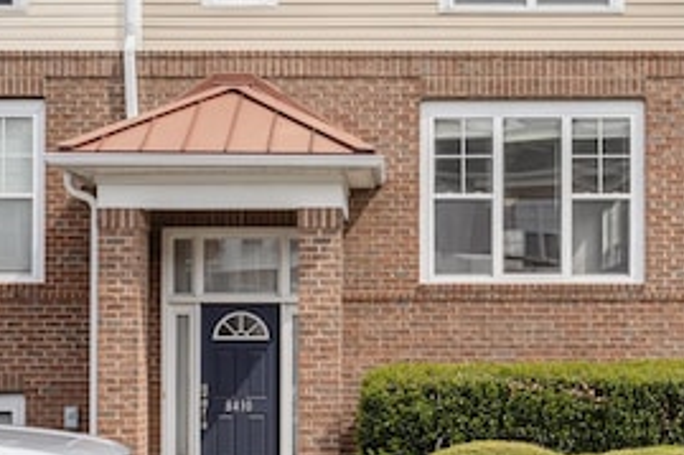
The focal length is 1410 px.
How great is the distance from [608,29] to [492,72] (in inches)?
52.9

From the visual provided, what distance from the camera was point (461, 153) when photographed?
1495cm

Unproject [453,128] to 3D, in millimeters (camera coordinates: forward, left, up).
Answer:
(14940, -1187, 1051)

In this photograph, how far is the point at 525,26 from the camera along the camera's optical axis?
48.8ft

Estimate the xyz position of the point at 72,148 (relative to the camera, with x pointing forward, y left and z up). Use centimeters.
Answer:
(1328, 251, 74)

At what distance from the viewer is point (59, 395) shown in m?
14.8

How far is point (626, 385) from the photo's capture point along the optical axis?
1343cm

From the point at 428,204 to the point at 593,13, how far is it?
8.83 ft

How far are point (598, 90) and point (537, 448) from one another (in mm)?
4136

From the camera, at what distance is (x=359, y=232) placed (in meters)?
14.9

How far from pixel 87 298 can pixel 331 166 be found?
10.7ft

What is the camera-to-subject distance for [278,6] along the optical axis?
1497 cm

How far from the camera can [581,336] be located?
14768 mm

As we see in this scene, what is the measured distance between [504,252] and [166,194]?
3705 mm

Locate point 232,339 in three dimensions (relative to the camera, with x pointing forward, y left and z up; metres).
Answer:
(14.84, 1.13, -1.15)

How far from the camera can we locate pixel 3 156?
49.2 ft

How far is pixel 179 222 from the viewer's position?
14.8 m

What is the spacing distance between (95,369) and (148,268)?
4.26 ft
